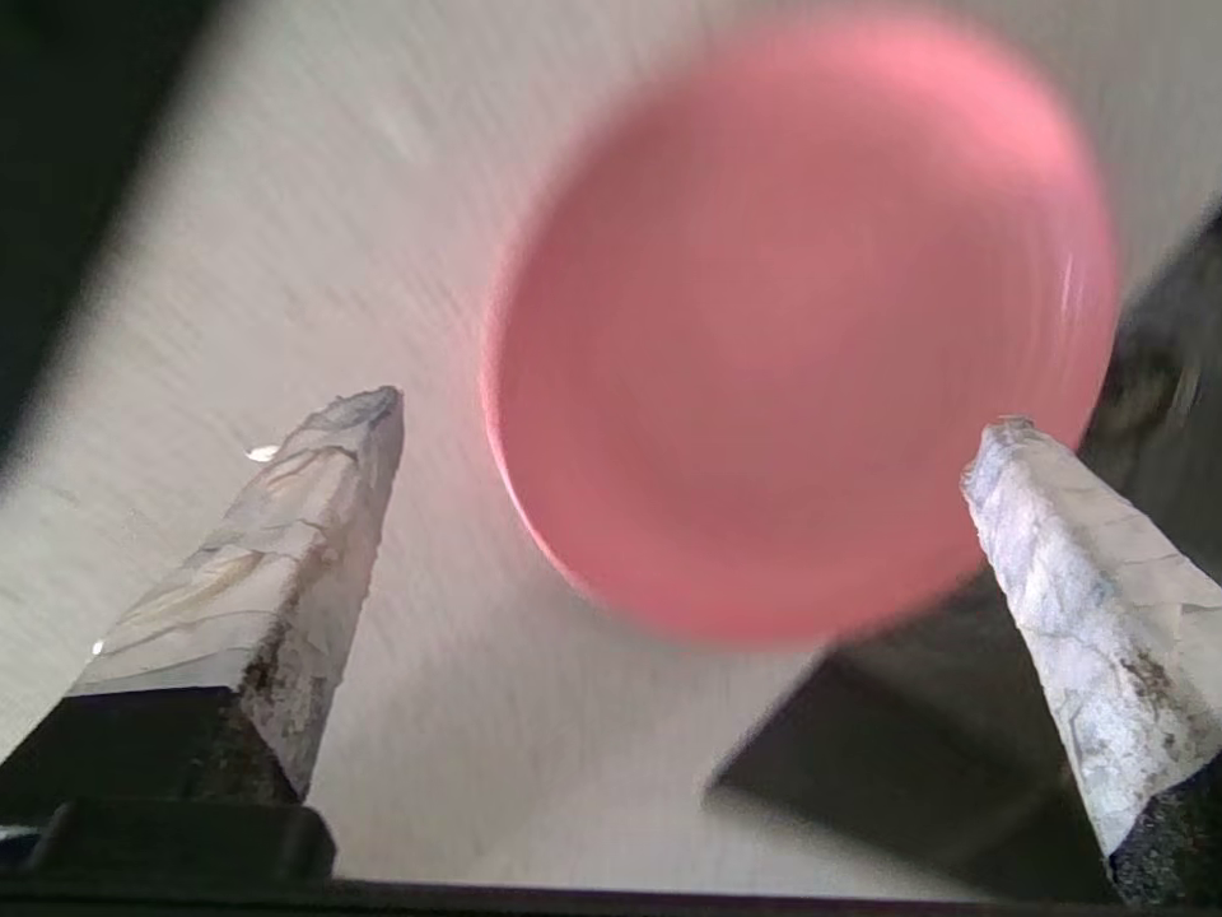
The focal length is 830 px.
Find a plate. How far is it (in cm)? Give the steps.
Location: (800, 319)
Endpoints: (585, 592), (1021, 62)
Span in pixels = sqrt((1021 - 585)^2 + (592 - 62)^2) = 686 px
Real span: about 22.0 cm
Distance = focal length * real span / span in pixels = 830 * 22.0 / 686 = 26.6 cm
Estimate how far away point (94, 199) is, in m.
0.229
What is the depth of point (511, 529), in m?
0.293
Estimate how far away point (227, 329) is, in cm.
24.9
